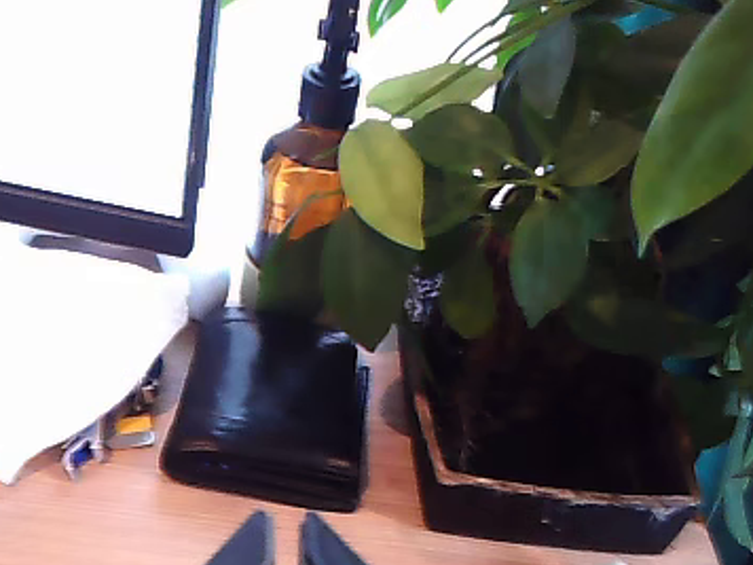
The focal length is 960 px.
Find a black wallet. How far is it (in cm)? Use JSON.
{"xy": [267, 428], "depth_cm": 45.6}
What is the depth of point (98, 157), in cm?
38.7
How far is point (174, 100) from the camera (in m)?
0.37
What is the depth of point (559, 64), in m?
0.32
